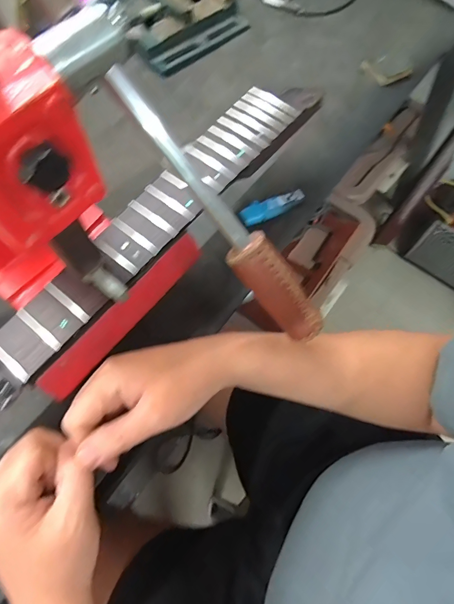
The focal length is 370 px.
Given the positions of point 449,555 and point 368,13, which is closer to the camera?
point 449,555

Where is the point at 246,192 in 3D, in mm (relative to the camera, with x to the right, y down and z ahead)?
(24, -137, 452)

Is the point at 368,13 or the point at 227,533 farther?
the point at 368,13

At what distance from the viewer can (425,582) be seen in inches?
9.29

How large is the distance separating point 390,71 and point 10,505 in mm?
697

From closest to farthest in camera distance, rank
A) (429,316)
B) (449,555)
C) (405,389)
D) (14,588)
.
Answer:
(449,555), (14,588), (405,389), (429,316)

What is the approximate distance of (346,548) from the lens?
32.5cm

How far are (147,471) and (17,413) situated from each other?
76.5cm

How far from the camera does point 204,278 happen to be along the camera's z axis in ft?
1.369

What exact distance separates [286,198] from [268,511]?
39.8cm

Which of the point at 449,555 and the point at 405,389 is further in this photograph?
the point at 405,389

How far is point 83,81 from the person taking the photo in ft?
0.670

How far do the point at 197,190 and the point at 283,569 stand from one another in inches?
15.76

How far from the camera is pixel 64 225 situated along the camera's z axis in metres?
0.206

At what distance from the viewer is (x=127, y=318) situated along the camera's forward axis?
0.344 meters

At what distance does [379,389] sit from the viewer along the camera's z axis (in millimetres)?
368

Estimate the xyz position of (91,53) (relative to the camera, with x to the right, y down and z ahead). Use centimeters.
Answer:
(-7.8, -14.3, 20.5)

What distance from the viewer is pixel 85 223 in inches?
15.28

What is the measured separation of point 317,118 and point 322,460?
17.82 inches

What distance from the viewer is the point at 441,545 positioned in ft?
0.798

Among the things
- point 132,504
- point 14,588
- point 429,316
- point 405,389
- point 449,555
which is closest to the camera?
point 449,555

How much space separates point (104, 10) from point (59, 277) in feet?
0.647

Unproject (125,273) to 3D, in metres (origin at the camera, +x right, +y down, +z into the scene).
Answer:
(-0.088, -0.025, 0.319)
